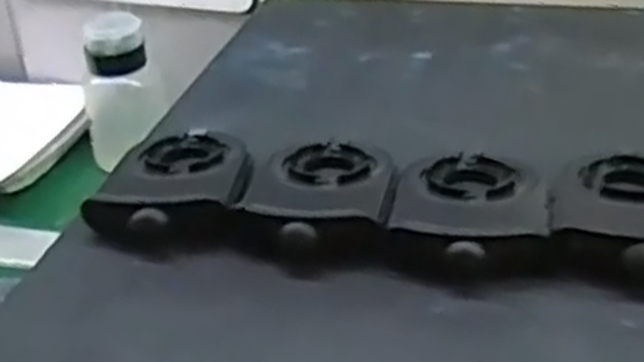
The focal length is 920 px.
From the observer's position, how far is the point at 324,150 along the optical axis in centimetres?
40.2

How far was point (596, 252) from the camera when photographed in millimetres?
327

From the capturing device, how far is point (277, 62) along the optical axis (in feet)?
1.643

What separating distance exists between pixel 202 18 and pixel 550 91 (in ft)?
1.290

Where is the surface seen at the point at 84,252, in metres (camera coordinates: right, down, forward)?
(-0.092, 0.027, 0.358)

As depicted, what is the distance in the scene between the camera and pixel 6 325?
325mm

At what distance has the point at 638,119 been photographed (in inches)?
16.24

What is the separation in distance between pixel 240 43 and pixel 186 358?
26.3 centimetres

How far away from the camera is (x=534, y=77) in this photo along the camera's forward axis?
1.518ft

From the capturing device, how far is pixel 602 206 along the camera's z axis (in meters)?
0.344

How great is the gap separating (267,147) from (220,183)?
0.045 meters

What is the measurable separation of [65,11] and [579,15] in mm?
467

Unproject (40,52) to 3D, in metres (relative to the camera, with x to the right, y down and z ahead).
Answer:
(-0.258, -0.118, 0.831)

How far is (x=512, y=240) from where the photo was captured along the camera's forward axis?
1.046ft

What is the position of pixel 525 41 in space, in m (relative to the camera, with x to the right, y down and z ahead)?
(0.110, -0.076, 0.501)

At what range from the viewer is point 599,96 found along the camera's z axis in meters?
0.437

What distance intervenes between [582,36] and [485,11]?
6.7 centimetres

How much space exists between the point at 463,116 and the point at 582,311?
5.65 inches
